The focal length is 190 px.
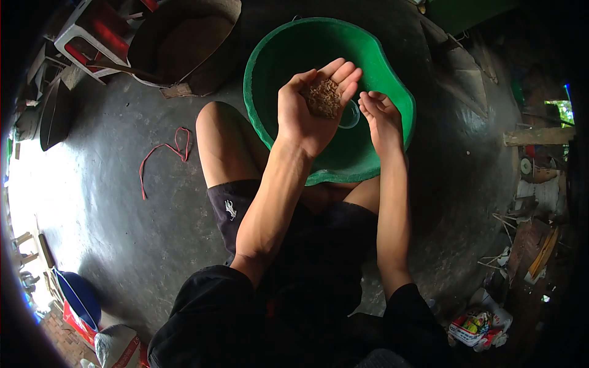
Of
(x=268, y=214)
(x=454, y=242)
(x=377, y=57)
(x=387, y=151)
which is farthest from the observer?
(x=454, y=242)

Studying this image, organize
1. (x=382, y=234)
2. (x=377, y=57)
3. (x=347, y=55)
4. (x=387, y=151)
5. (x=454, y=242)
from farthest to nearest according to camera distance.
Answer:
(x=454, y=242) → (x=347, y=55) → (x=377, y=57) → (x=382, y=234) → (x=387, y=151)

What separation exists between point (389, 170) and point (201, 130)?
41.3 centimetres

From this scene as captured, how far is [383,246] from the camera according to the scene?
1.138ft

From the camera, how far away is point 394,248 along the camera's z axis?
322 millimetres

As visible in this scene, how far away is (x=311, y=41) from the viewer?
1.607 ft

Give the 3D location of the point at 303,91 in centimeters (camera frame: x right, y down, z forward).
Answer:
(1.5, -12.3, 23.2)

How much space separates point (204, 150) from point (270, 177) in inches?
8.77

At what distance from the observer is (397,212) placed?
1.064ft

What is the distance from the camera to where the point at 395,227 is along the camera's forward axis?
327 mm

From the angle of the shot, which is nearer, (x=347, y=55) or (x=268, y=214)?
(x=268, y=214)

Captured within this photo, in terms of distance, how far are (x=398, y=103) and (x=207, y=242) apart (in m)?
0.764

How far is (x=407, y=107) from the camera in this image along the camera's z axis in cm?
43.8

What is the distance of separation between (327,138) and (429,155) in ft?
2.203

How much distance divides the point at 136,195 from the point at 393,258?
32.52 inches

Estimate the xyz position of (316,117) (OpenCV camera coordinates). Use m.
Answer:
(0.031, -0.087, 0.239)

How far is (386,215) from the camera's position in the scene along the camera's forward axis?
34.3cm

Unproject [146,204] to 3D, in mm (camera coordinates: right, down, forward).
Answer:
(-539, 77, 536)

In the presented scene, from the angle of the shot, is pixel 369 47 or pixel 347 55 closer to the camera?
pixel 369 47

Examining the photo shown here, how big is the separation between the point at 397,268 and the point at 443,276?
958 millimetres

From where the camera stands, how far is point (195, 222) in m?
0.569

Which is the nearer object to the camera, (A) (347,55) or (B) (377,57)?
(B) (377,57)

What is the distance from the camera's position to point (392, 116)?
297 mm
